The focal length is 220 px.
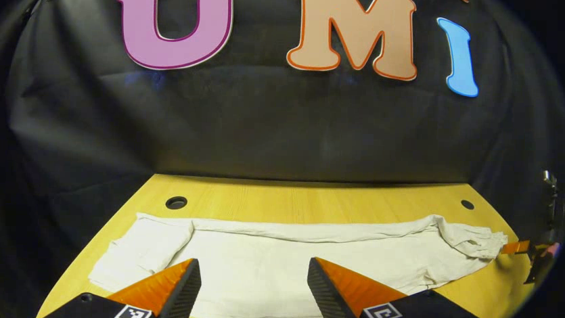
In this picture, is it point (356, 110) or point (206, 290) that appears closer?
point (206, 290)

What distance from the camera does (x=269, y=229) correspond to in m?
0.385

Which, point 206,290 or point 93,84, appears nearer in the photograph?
point 206,290

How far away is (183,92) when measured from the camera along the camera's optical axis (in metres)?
0.422

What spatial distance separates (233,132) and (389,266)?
45.2 cm

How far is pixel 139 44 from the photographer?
1.108 ft

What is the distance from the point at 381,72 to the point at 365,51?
2.59 inches

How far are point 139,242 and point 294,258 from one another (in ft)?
0.962

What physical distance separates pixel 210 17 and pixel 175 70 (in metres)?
0.149

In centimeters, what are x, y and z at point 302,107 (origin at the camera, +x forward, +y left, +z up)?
(45.3, -4.5, 12.4)

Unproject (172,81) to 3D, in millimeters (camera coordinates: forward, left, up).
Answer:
(405, 235, 199)

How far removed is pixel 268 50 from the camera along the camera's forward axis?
1.252 feet

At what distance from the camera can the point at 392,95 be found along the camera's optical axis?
437 mm

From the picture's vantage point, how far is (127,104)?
420mm

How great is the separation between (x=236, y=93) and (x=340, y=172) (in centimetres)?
34.0

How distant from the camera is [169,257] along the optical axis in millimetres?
296

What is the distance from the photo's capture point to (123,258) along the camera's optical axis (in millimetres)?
272

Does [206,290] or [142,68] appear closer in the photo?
[206,290]

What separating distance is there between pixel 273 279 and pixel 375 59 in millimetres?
516

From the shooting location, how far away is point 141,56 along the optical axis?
1.162ft

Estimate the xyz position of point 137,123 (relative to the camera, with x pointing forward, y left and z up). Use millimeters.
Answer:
(453, 364, 110)
